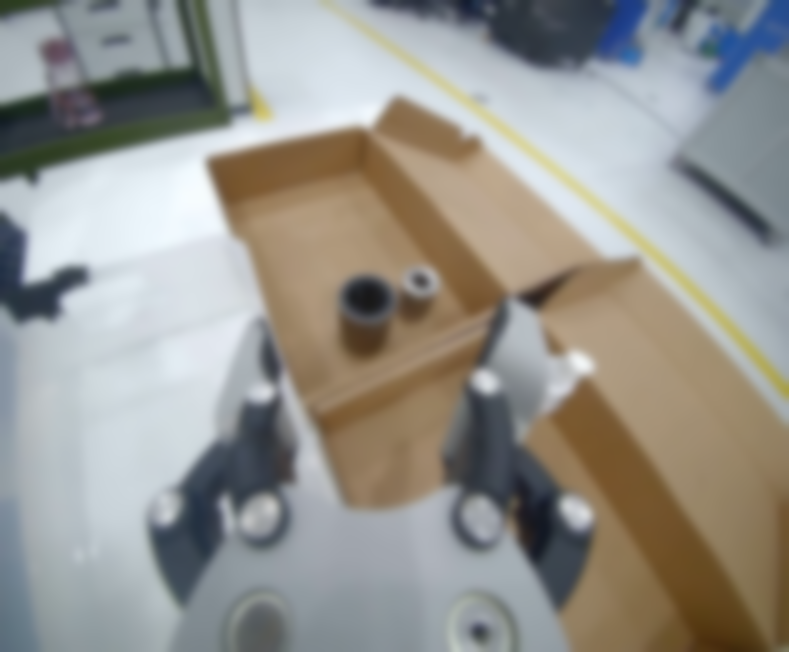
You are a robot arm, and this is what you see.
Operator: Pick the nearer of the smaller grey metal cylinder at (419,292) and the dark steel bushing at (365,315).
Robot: the dark steel bushing
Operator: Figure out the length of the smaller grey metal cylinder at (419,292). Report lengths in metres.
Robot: about 0.061m
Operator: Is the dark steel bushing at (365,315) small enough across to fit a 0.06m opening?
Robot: yes
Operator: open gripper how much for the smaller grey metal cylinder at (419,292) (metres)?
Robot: about 0.036m
